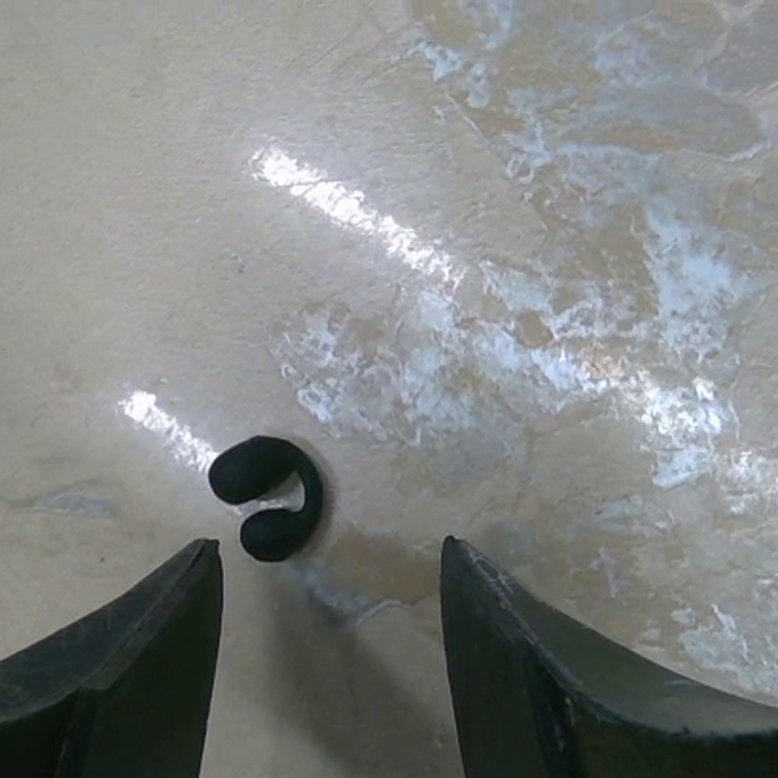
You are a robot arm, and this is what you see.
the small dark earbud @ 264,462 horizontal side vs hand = left
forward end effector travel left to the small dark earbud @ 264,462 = 2.8 centimetres
